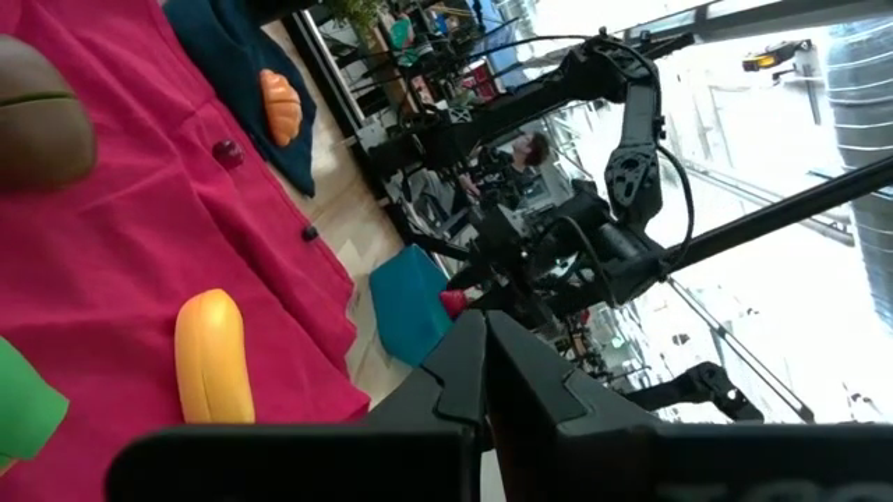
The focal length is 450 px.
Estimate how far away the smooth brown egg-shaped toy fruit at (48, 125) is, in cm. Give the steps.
True span: about 5.4 cm
Edges: (48, 62), (48, 187)
Apparent span = 187 - 62 = 125 px
Depth = focal length * true span / apparent span = 450 * 5.4 / 125 = 19.4 cm
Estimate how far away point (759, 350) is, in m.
4.03
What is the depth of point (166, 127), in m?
0.31
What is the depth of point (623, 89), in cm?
68.0
